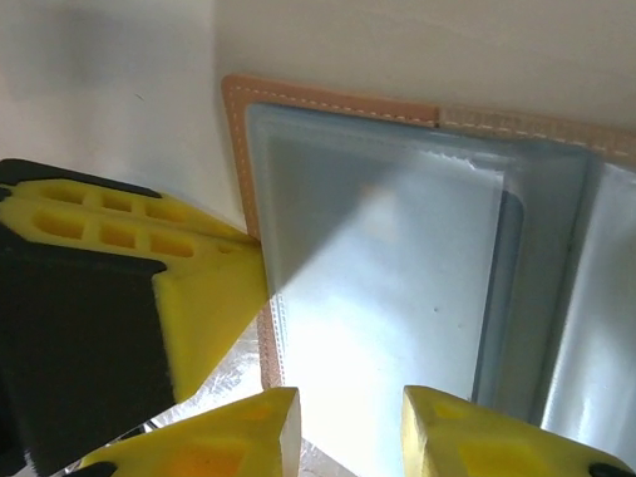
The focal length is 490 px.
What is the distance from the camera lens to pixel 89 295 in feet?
0.32

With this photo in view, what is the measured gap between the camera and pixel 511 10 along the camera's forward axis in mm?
71

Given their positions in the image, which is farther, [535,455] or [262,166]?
[262,166]

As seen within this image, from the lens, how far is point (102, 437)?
4.47 inches

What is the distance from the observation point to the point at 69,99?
0.609ft

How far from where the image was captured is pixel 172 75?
136 millimetres

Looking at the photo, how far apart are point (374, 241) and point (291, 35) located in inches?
1.81

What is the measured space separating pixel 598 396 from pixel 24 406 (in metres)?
0.11

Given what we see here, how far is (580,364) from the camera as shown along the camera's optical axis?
81 millimetres

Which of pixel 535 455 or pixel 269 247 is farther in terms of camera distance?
pixel 269 247

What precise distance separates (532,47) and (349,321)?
0.216ft

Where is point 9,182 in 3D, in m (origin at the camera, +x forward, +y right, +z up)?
(0.119, -0.072, 0.013)

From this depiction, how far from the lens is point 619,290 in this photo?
71mm

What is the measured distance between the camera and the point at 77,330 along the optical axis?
0.10 meters

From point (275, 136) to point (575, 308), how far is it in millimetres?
65

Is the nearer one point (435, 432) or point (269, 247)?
point (435, 432)

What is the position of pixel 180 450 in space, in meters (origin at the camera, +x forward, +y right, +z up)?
(0.071, -0.020, -0.030)
